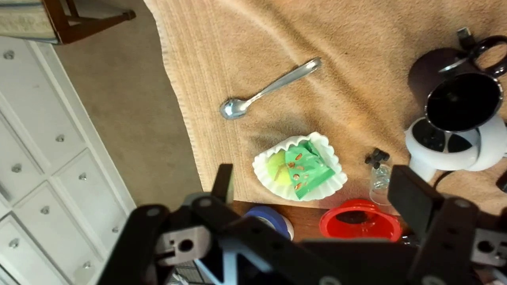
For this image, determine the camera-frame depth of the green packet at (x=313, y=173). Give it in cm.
50.6 centimeters
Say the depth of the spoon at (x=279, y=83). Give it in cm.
48.2 centimeters
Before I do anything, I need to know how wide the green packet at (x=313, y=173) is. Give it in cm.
6.6 centimeters
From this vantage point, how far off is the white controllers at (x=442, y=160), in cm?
39.0 centimeters
